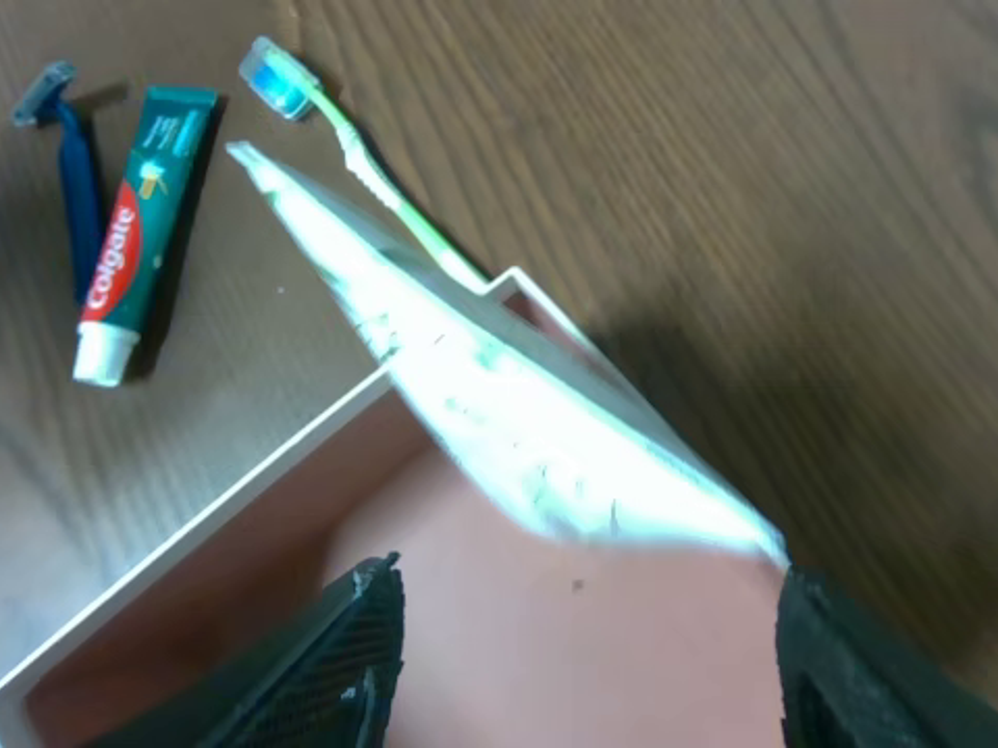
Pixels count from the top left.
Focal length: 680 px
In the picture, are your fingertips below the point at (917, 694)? no
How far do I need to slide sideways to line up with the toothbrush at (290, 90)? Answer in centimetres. left 14
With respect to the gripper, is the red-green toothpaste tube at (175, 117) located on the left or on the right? left
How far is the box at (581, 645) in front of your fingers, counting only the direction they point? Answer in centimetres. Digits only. 12
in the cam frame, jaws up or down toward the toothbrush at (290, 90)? up
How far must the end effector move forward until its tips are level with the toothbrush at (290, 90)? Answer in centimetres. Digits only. 27
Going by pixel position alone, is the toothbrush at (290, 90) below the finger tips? no
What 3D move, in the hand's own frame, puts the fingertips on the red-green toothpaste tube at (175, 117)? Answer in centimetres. left 19, up 5, forward 26
